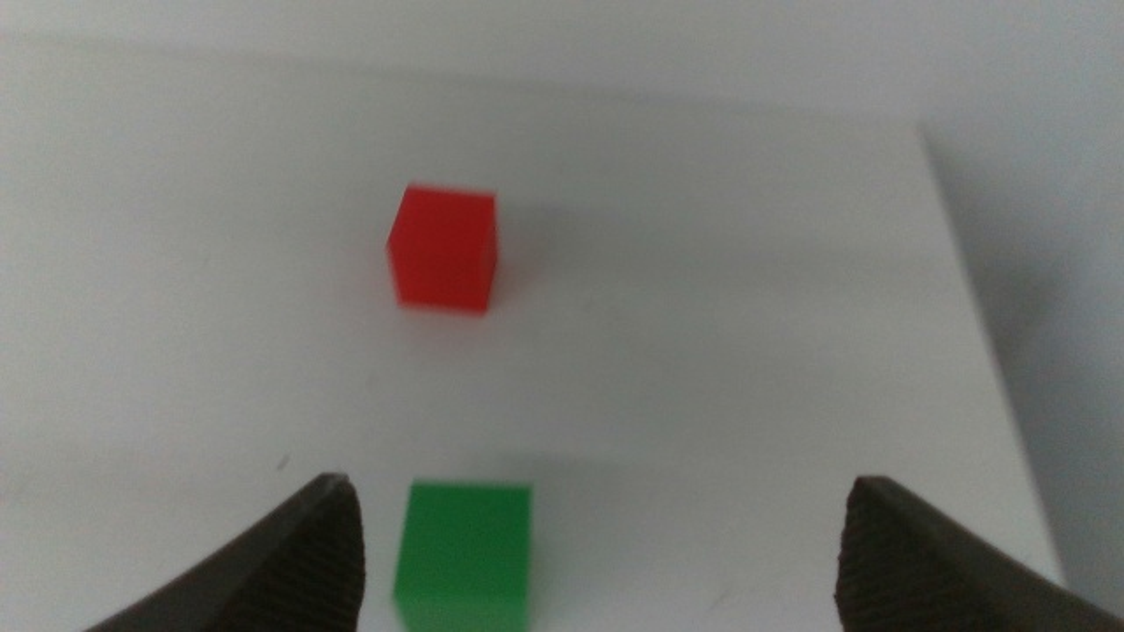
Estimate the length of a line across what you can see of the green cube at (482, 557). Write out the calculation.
True size: about 4.9 cm
Endpoints: (400, 555), (531, 559)
Apparent size = sqrt((531 - 400)^2 + (559 - 555)^2) = 131 px
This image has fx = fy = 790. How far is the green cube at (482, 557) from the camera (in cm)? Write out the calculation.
Depth = focal length * true size / apparent size = 790 * 4.9 / 131 = 29.5 cm
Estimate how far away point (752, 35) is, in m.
0.554
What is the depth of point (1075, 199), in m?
0.611
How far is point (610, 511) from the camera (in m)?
0.371
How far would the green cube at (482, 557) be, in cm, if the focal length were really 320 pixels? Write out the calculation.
Depth = focal length * true size / apparent size = 320 * 4.9 / 131 = 12.0 cm
